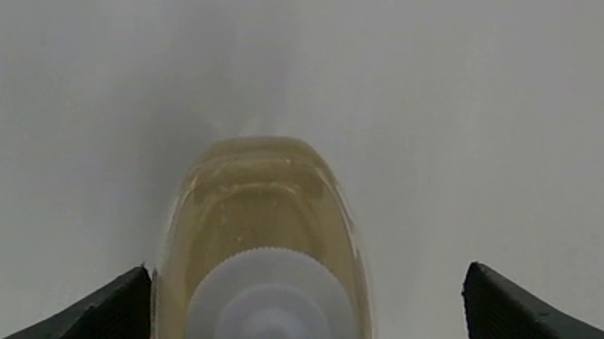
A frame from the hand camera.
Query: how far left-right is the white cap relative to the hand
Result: left by 0.5 cm
